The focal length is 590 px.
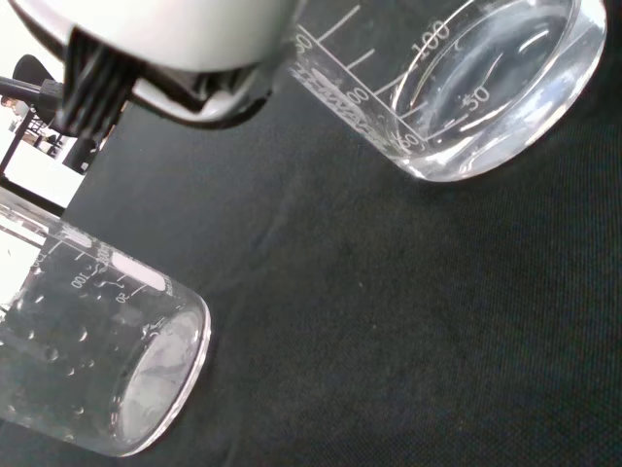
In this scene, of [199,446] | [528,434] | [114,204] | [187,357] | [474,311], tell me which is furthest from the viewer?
[114,204]

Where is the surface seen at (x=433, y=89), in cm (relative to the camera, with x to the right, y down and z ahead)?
(2.5, -3.0, 12.3)

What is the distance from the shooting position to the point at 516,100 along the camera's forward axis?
0.124 m

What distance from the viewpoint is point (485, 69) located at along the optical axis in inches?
4.74

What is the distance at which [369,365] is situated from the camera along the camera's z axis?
0.137m

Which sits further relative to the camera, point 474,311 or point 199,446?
point 199,446

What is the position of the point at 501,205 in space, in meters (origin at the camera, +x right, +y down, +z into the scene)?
(0.042, -0.006, 0.133)

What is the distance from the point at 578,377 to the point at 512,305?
2.1 centimetres

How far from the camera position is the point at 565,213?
4.64 inches

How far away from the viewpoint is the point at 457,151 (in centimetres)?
13.3

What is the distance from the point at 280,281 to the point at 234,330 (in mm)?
23

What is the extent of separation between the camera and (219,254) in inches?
9.57

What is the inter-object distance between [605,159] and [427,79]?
0.038 metres

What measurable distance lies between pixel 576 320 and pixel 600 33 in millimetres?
65

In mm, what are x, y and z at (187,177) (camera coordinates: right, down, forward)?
(-74, -33, 347)

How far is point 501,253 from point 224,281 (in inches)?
4.89

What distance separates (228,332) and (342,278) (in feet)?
0.177

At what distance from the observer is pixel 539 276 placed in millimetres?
114

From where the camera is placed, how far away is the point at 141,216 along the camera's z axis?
379mm

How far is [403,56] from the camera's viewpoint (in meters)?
0.118

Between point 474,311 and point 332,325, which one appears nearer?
point 474,311

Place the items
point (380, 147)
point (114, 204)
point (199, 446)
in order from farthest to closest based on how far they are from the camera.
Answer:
point (114, 204)
point (199, 446)
point (380, 147)

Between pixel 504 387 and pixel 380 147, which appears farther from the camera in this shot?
pixel 380 147
